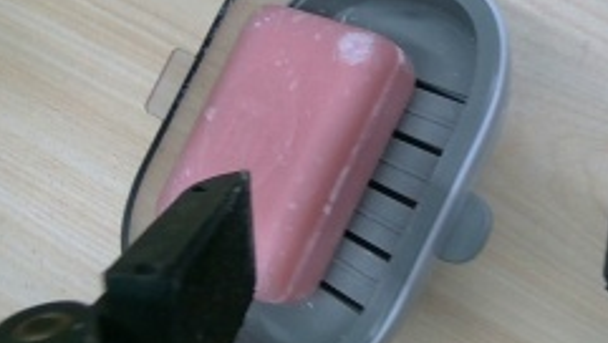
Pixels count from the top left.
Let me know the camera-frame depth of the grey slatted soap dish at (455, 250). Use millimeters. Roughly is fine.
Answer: Somewhere near 155 millimeters.
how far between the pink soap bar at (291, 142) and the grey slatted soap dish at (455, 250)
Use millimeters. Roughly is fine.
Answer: They're about 57 millimeters apart.
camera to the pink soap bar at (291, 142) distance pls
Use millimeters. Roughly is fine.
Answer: Roughly 146 millimeters from the viewpoint.
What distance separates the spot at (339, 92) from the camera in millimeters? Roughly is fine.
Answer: I'd say 144 millimeters.
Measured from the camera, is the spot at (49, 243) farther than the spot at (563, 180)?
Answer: yes
